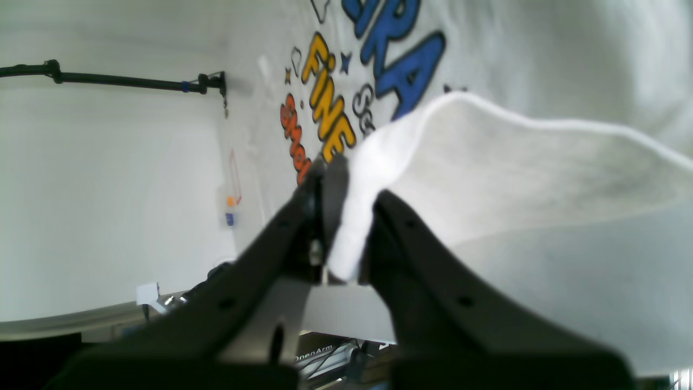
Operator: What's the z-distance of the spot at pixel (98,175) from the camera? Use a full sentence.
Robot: The depth of the spot at pixel (98,175) is 984 mm.
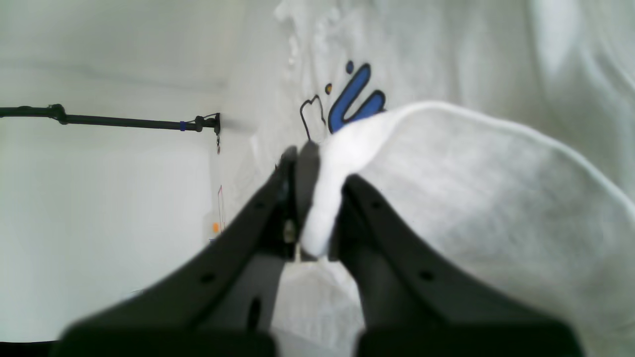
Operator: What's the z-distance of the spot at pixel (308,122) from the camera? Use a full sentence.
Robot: The depth of the spot at pixel (308,122) is 341 mm.
